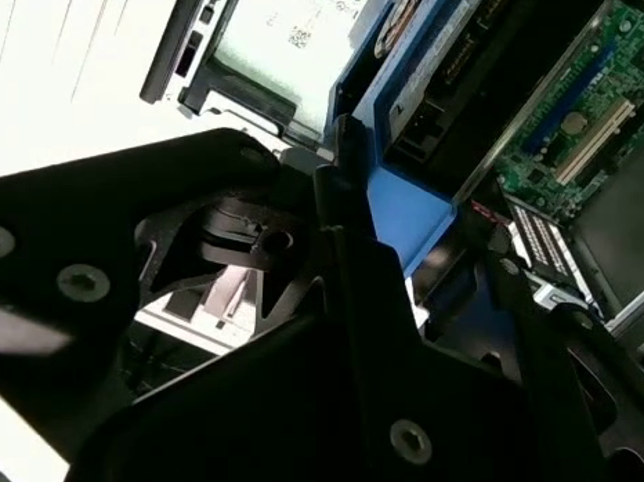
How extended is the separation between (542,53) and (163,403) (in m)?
0.111

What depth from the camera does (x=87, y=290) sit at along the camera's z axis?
71 mm

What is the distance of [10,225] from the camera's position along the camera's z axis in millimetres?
73

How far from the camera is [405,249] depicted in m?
0.144

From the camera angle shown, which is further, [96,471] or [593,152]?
[593,152]

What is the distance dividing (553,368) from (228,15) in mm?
252

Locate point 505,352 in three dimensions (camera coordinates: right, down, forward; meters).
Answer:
(0.033, 0.020, 0.098)

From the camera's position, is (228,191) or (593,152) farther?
(593,152)

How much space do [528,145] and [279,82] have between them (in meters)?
0.249

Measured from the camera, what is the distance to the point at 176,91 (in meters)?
0.299

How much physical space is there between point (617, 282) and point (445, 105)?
33.8cm

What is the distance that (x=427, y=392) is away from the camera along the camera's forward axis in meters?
0.076

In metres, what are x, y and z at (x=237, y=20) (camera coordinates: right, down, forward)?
(-0.044, -0.116, 0.282)

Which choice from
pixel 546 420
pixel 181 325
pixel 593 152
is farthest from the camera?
pixel 181 325

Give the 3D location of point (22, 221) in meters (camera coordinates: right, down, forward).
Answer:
(-0.039, -0.003, 0.074)

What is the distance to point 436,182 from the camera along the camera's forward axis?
139mm

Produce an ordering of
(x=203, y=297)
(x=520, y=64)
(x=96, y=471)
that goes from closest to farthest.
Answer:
(x=96, y=471) < (x=520, y=64) < (x=203, y=297)

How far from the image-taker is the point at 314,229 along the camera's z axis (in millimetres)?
109

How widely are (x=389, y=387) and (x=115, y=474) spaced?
3.4 cm

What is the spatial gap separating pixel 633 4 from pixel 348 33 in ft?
0.816

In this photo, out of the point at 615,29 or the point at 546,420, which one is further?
the point at 615,29

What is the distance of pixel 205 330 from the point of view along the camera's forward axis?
2.071ft

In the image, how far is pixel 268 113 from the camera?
0.986 ft
